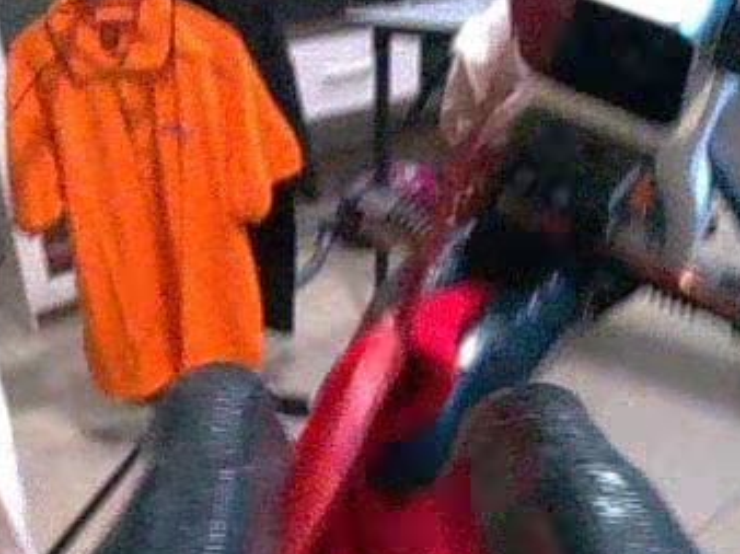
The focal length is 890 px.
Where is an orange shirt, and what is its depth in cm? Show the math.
Pixel: (152, 141)
Edge pixels: (68, 225), (284, 119)
Span in the image = sqrt((284 - 68)^2 + (225 - 119)^2) = 241 px
Actual span ≈ 35.3 cm
Depth = focal length * actual span / span in the image = 890 * 35.3 / 241 = 130.4 cm
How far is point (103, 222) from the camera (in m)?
1.331
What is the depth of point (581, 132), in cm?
20.1
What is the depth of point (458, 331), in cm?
17.3
